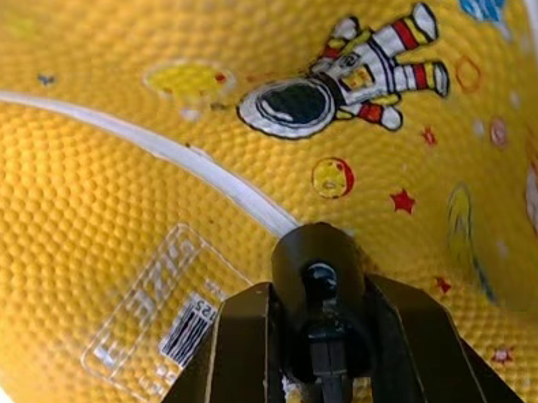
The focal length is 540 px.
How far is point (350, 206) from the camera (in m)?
0.102
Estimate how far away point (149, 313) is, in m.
0.102
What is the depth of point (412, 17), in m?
0.071
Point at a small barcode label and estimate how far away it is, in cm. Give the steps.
Pixel: (198, 315)
Edge pixels: (170, 358), (207, 299)
Span in pixels = √((207 − 170)² + (358 − 299)²) = 70 px
Actual span ≈ 1.3 cm
Depth = focal length × actual span / span in pixels = 540 × 1.3 / 70 = 10.0 cm
